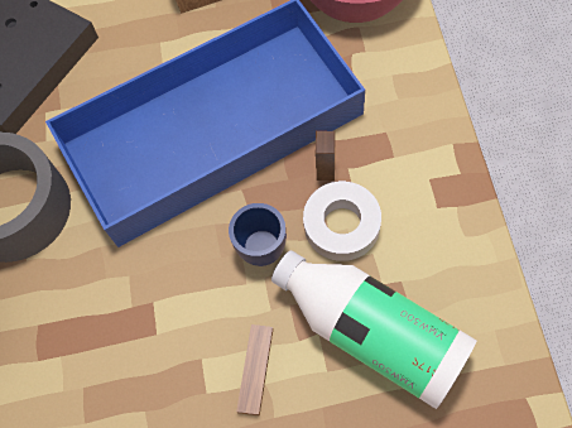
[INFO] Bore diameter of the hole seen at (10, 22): 11 mm
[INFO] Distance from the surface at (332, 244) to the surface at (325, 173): 68 mm
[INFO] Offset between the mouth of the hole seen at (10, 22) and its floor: 5 mm
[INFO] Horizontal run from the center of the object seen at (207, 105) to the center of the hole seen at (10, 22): 217 mm
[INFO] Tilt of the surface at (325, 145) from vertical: 89 deg
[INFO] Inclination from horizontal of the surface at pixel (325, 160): 90 deg
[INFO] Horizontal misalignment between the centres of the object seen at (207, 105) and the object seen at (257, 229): 126 mm
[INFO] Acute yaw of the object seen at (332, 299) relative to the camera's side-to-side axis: 34 deg
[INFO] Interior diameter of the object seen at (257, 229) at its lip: 38 mm
